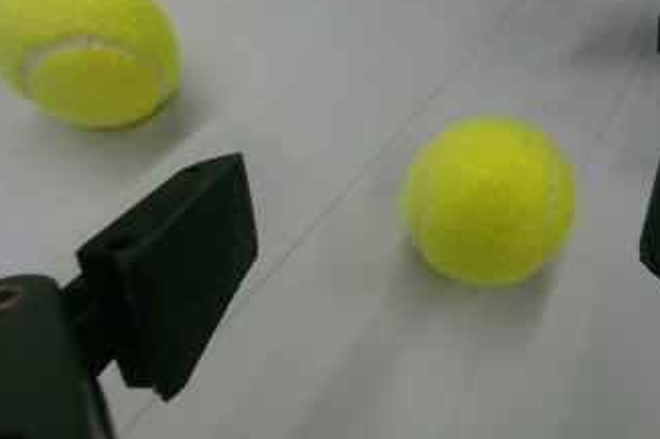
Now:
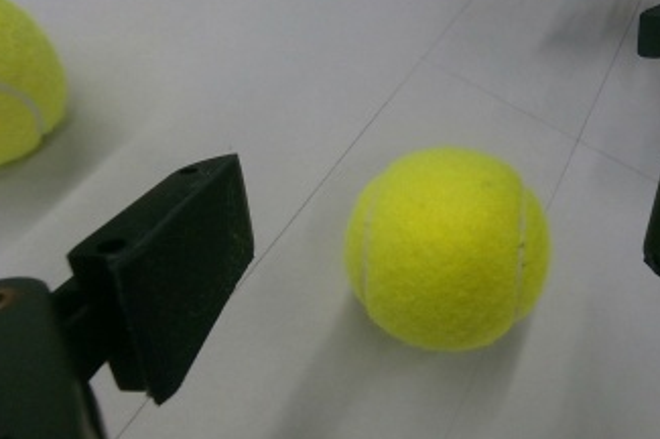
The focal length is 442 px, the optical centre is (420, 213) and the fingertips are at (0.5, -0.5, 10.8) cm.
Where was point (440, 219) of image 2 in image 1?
[487, 162]
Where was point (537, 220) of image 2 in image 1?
[565, 173]
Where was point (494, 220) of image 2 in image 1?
[531, 165]
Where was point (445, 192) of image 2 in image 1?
[492, 143]
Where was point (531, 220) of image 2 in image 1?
[560, 171]
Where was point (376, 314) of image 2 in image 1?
[429, 245]
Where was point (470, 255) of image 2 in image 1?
[511, 190]
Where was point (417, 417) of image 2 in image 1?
[456, 347]
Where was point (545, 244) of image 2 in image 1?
[570, 194]
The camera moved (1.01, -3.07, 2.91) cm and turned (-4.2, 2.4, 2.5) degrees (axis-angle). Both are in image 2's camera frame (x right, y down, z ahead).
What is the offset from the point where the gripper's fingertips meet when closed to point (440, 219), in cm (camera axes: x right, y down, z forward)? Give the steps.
Same point in image 1: (487, 162)
Lens distortion: small
With the camera's turn undone = (487, 162) rotated by (4.2, -2.4, -2.5) degrees = (466, 127)
Disparity in y = 127 - 219 = -92 px
Pixels from centre = 127 - 213 = -86 px
Depth = (focal length · move down - pixels from centre · move ahead) / disparity = (442 · (-3.07) - (-86) · 2.91) / (-92) = (-1356.94 - (-250.26)) / (-92) = -1106.68 / (-92) = 12.0 cm
Right of the camera = (x - centre x) · depth / focal length = (440 - 420) · 12.0 / 442 = 0.5 cm
Down from the camera = (y - centre y) · depth / focal length = (219 - 213) · 12.0 / 442 = 0.2 cm
Offset = (right, down, depth) - fingertips = (0.5, 0.2, 12.0) - (0.5, -0.5, 10.8) = (0.0, 0.7, 1.2) cm
Would the fingertips close on that exact spot? maybe
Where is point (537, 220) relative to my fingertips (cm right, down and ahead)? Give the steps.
Same point in image 1: (565, 173)
Lens distortion: small
With the camera's turn undone = (565, 173) rotated by (4.2, -2.4, -2.5) degrees = (543, 135)
Disparity in y = 135 - 220 = -85 px
Pixels from centre = 135 - 213 = -78 px
Depth = (focal length · move down - pixels from centre · move ahead) / disparity = (442 · (-3.07) - (-78) · 2.91) / (-85) = (-1356.94 - (-226.98)) / (-85) = -1129.96 / (-85) = 13.3 cm
Right of the camera = (x - centre x) · depth / focal length = (537 - 420) · 13.3 / 442 = 3.5 cm
Down from the camera = (y - centre y) · depth / focal length = (220 - 213) · 13.3 / 442 = 0.2 cm
Offset = (right, down, depth) - fingertips = (3.5, 0.2, 13.3) - (0.5, -0.5, 10.8) = (3.0, 0.7, 2.5) cm
Would the fingertips close on that exact spot? no
